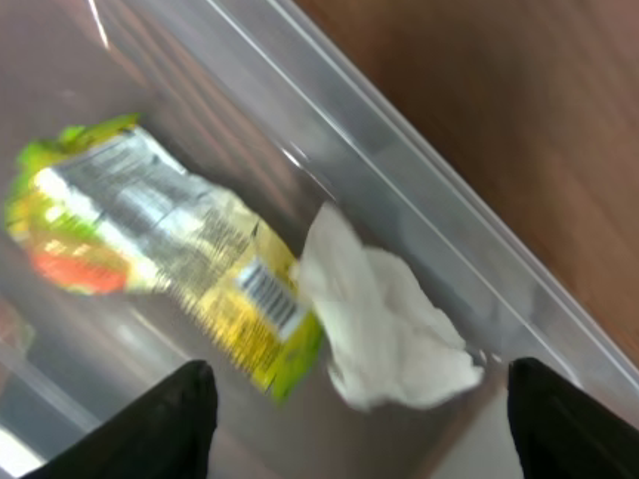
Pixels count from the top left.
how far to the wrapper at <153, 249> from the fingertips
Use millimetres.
around 113 millimetres
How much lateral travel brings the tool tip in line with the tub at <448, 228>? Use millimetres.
right by 32 millimetres
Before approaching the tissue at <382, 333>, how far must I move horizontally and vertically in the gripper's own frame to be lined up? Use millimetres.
right by 9 millimetres, down by 67 millimetres
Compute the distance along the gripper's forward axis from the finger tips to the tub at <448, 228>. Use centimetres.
around 8.3 centimetres
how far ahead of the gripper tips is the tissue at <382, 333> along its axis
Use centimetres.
around 9.5 centimetres
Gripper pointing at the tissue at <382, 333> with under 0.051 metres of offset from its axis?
no
